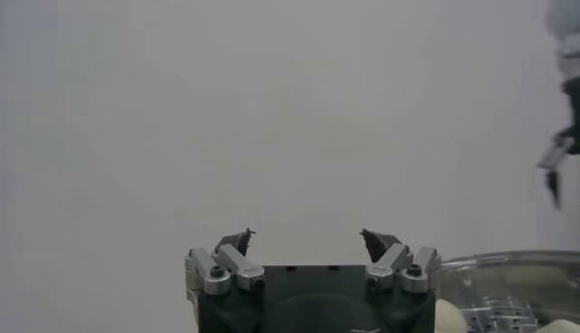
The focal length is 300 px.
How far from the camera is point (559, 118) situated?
1.661ft

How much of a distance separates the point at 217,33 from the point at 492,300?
0.560m

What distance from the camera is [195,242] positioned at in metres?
0.469

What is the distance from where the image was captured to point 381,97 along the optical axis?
485 mm

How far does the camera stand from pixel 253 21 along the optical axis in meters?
0.467

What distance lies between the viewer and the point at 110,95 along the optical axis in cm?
46.1

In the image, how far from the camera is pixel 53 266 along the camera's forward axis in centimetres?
46.2

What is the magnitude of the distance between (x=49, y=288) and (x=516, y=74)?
0.833 m

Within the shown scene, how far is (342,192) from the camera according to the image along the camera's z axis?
0.487m

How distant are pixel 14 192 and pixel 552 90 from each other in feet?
2.903

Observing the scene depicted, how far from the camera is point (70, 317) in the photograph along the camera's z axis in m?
0.462

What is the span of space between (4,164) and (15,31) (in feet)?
0.664

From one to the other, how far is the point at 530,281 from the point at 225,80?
1.668 feet

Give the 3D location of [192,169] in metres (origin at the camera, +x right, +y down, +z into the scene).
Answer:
(-0.156, 0.003, 0.470)

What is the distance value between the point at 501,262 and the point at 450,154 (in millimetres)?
180

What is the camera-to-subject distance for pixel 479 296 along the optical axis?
0.416 metres

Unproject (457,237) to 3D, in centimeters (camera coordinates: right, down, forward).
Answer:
(28.3, 11.9, 50.6)

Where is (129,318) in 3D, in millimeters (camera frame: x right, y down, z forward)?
(-257, 238, 468)
